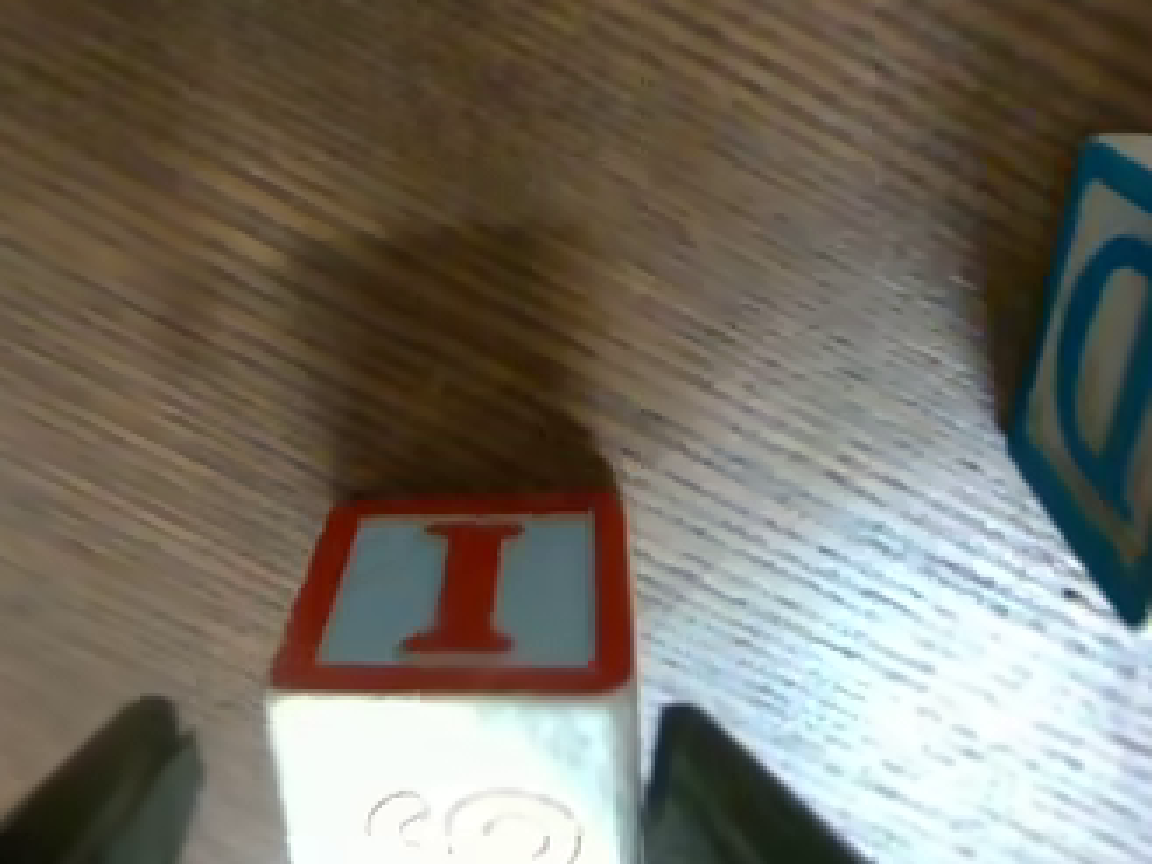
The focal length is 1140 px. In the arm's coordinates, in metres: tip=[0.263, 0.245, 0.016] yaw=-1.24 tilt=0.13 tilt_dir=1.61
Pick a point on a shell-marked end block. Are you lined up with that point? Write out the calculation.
Shell-marked end block: at (456, 683)
Going straight down, the gripper lands at: (407, 759)
Gap right in the picture: about 0.004 m
Gap up in the picture: about 0.010 m
Picture right, in the arm's axes = (cos(yaw), sin(yaw)) = (cos(-1.24), sin(-1.24)) = (0.325, -0.946)
Picture up, in the arm's axes = (-sin(yaw), cos(yaw)) = (0.946, 0.325)
Move = gap right * picture right + gap up * picture up = 0.004 * (0.325, -0.946) + 0.010 * (0.946, 0.325) = (0.011, -0.001) m
Target = tip + move = (0.263, 0.245) + (0.011, -0.001) = (0.274, 0.244) m
Length of the move = sqrt(0.011^2 + (-0.001)^2) = 0.011 m
Lined up (within 0.02 m)? 0.011 < 0.02, so yes
